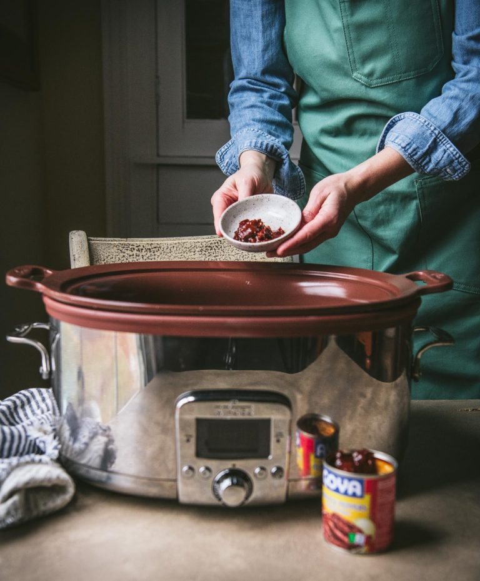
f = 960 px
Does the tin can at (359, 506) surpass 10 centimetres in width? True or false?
False.
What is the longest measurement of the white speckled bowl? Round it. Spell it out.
Eleven centimetres.
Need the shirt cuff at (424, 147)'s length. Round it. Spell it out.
Twelve centimetres.
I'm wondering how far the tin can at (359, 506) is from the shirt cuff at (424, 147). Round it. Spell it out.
Fifty-nine centimetres.
